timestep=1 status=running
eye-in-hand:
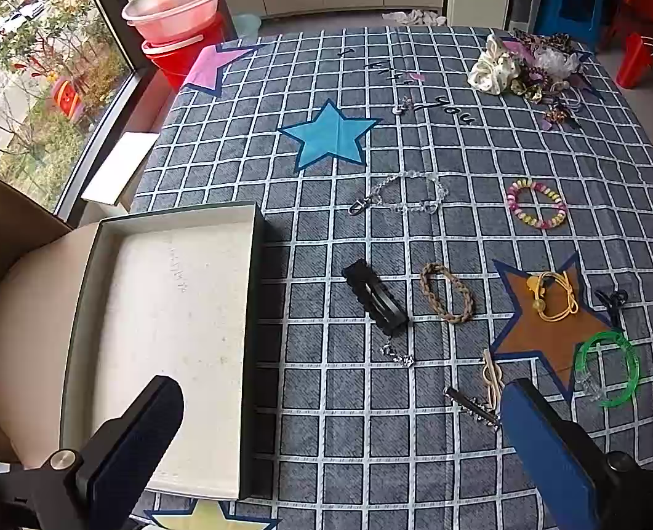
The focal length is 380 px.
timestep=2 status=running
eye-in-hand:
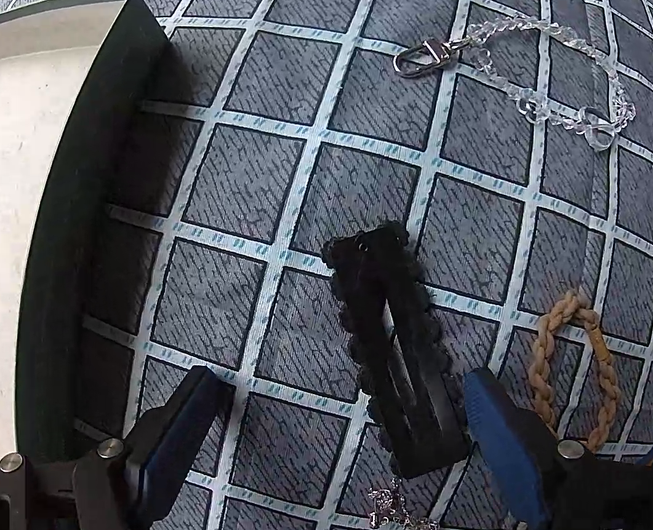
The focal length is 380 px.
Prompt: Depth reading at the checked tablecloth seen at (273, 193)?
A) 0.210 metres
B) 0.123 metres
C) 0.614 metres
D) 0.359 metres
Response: B)

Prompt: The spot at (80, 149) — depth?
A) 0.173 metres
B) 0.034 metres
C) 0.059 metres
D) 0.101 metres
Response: D)

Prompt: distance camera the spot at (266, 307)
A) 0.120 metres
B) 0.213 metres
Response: A)

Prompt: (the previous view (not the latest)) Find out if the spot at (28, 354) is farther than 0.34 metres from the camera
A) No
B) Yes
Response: B)

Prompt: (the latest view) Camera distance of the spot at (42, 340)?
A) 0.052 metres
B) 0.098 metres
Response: B)

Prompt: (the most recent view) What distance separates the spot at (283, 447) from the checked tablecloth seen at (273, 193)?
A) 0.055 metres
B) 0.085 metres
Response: B)

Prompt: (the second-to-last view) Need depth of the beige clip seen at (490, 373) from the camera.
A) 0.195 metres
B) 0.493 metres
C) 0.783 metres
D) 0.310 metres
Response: D)

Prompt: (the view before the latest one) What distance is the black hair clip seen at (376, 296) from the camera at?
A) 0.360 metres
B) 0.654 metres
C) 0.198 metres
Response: A)

